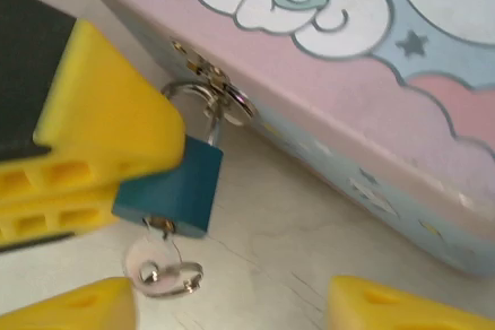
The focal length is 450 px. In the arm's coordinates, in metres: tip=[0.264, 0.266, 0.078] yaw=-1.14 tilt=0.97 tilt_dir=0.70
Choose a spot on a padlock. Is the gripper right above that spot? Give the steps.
Padlock: pixel (172, 201)
Going straight down, the gripper lands at: (303, 320)
Offset right in the image ≈ -0.016 m
Offset up in the image ≈ 0.024 m
Image right, in the arm's axes = (cos(yaw), sin(yaw)) = (cos(-1.14), sin(-1.14)) = (0.418, -0.909)
Image up, in the arm's axes = (-sin(yaw), cos(yaw)) = (0.909, 0.418)
Move = offset right * image right + offset up * image up = -0.016 * (0.418, -0.909) + 0.024 * (0.909, 0.418) = (0.015, 0.025) m
New position = tip + move = (0.264, 0.266) + (0.015, 0.025) = (0.279, 0.291) m
Length of the move = sqrt(0.015^2 + 0.025^2) = 0.029 m
Lined up (within 0.02 m)? 0.029 >= 0.02, so no
